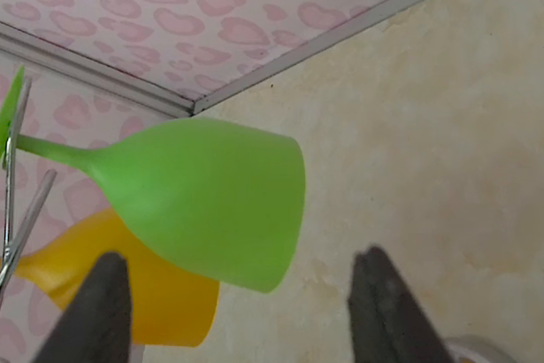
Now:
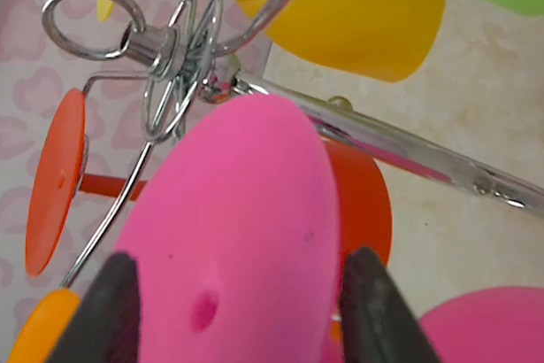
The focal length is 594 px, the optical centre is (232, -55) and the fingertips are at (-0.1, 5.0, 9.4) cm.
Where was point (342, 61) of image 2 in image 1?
[154, 336]
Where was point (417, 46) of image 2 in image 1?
[202, 316]
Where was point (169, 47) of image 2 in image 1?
out of view
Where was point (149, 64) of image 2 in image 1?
out of view
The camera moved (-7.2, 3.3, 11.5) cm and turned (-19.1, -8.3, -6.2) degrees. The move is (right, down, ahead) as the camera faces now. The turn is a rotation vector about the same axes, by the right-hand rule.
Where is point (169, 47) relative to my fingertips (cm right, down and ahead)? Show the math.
In image 1: out of view, so can't triangulate
Depth by eye ≈ 19.9 cm
Right of the camera ≈ -2.1 cm
Down from the camera ≈ 3.2 cm
From the fingertips = (right, down, depth) − fingertips = (-2.1, 3.2, 19.9) − (-0.1, 5.0, 9.4) = (-2.0, -1.8, 10.5) cm
Would the fingertips close on that exact spot? no
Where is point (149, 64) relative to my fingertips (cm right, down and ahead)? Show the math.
In image 1: out of view, so can't triangulate
Depth by eye ≈ 20.1 cm
Right of the camera ≈ -2.8 cm
Down from the camera ≈ 3.8 cm
From the fingertips = (right, down, depth) − fingertips = (-2.8, 3.8, 20.1) − (-0.1, 5.0, 9.4) = (-2.7, -1.2, 10.7) cm
Would the fingertips close on that exact spot? no
